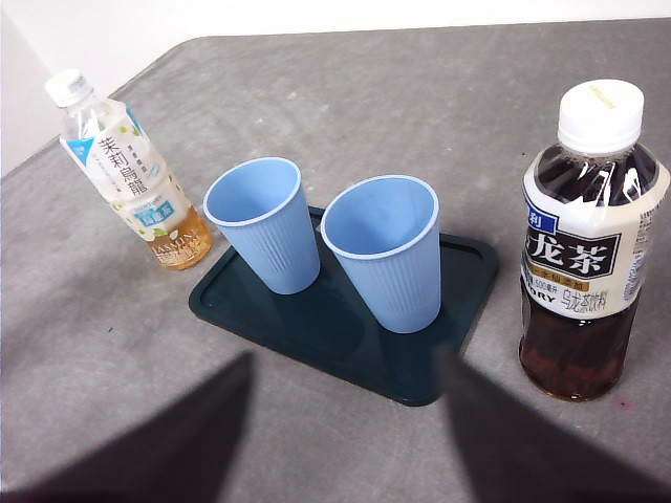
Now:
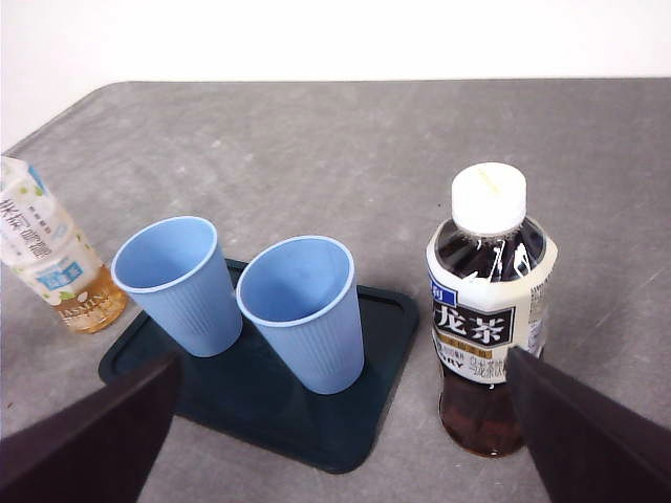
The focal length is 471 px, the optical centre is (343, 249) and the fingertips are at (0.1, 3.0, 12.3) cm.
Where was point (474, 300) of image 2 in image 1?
[577, 225]
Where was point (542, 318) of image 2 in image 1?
[647, 249]
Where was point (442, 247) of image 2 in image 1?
[543, 172]
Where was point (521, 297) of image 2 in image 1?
[629, 222]
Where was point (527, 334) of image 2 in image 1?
[630, 266]
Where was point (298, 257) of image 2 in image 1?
[380, 197]
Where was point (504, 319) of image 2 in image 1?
[608, 247]
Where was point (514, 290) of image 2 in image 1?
[622, 215]
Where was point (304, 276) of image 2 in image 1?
[385, 216]
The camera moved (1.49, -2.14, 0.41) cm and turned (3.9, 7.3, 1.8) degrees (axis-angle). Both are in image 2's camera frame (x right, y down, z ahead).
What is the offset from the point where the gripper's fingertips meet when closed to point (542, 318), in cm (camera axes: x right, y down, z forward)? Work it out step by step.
Same point in image 1: (647, 249)
Lens distortion: small
Without the rotation = (647, 249) rotated by (-3.9, -7.3, -1.8) degrees = (569, 272)
Disparity in y = 272 − 318 = -46 px
Pixels from centre = 272 − 249 = 23 px
Depth = (focal length × move down − pixels from centre × move ahead) / disparity = (471 × (-2.14) − 23 × 0.41) / (-46) = (-1007.94 − 9.43) / (-46) = -1017.37 / (-46) = 22.1 cm
Right of the camera = (x − centre x) × depth / focal length = (542 − 343) × 22.1 / 471 = 9.3 cm
Down from the camera = (y − centre y) × depth / focal length = (318 − 249) × 22.1 / 471 = 3.2 cm
Offset = (right, down, depth) − fingertips = (9.3, 3.2, 22.1) − (0.1, 3.0, 12.3) = (9.2, 0.2, 9.8) cm
Would closing now pinch that exact spot? no
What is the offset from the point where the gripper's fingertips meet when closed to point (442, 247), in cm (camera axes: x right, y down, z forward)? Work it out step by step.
Same point in image 1: (543, 172)
Lens distortion: small
Without the rotation = (543, 172) rotated by (-3.9, -7.3, -1.8) degrees = (472, 202)
Disparity in y = 202 − 247 = -45 px
Pixels from centre = 202 − 249 = -47 px
Depth = (focal length × move down − pixels from centre × move ahead) / disparity = (471 × (-2.14) − (-47) × 0.41) / (-45) = (-1007.94 − (-19.27)) / (-45) = -988.67 / (-45) = 22.0 cm
Right of the camera = (x − centre x) × depth / focal length = (442 − 343) × 22.0 / 471 = 4.6 cm
Down from the camera = (y − centre y) × depth / focal length = (247 − 249) × 22.0 / 471 = -0.1 cm
Offset = (right, down, depth) − fingertips = (4.6, -0.1, 22.0) − (0.1, 3.0, 12.3) = (4.5, -3.1, 9.7) cm
Would closing now pinch that exact spot? no
